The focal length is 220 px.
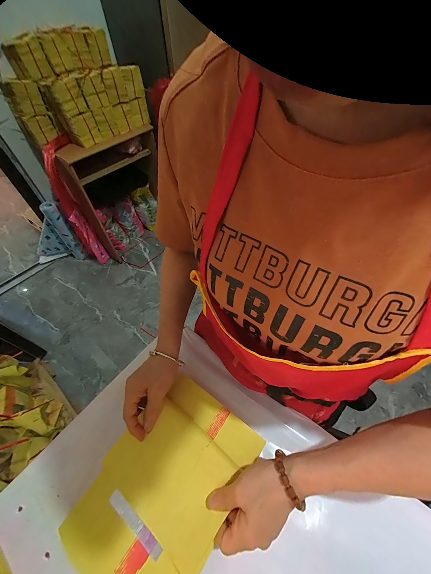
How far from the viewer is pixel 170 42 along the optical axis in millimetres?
1192

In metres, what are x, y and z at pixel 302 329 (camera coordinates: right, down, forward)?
(0.065, 0.032, 0.169)

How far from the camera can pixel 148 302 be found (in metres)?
1.608

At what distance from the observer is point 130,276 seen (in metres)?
1.782

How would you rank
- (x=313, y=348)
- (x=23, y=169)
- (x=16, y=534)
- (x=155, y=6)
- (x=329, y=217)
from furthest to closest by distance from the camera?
(x=23, y=169)
(x=155, y=6)
(x=16, y=534)
(x=313, y=348)
(x=329, y=217)

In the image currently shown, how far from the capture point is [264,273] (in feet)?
0.584

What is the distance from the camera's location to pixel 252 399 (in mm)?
372

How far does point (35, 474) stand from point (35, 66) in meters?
1.819

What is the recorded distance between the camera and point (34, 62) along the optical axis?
3.763ft

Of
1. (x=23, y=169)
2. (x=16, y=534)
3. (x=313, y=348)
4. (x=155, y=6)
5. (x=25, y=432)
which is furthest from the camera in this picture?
(x=23, y=169)

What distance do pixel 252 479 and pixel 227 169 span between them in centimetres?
30.9

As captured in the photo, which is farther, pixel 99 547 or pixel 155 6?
pixel 155 6

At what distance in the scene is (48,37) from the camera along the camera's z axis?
1196 millimetres

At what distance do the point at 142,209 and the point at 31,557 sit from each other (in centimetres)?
203.8

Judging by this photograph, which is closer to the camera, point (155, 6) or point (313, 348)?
point (313, 348)

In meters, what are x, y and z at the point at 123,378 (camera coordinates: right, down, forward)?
(-0.170, 0.169, 0.402)

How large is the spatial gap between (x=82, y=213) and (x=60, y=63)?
81.6 cm

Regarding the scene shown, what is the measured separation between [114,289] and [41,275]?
0.689 m

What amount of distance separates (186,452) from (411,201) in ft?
1.136

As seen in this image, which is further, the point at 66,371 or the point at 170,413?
the point at 66,371

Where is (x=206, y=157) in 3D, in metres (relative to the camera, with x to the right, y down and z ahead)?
(-0.008, -0.113, 0.193)

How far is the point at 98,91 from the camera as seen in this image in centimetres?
121.0

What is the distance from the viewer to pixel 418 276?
0.444 ft
